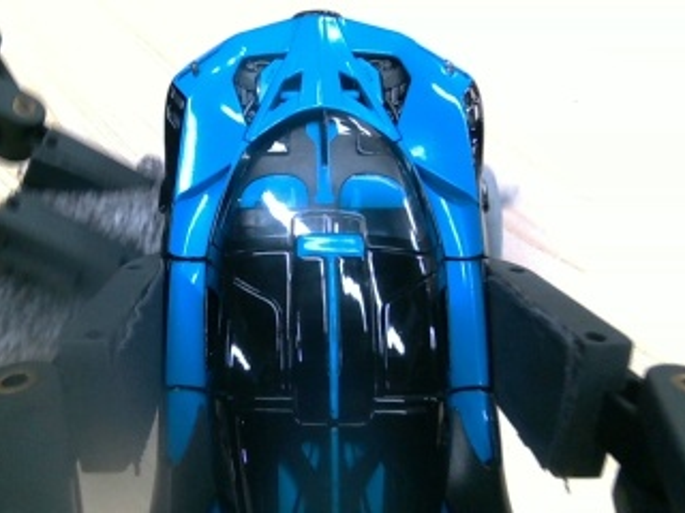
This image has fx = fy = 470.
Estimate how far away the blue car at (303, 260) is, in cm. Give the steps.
Real size ≈ 5.5 cm
Edges: (168, 260), (482, 260)
Size in pixels = 482 − 168 = 314 px
Depth = focal length × real size / size in pixels = 470 × 5.5 / 314 = 8.2 cm
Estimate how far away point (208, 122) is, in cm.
8.7
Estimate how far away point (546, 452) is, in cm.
6.9
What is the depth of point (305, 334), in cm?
7.7
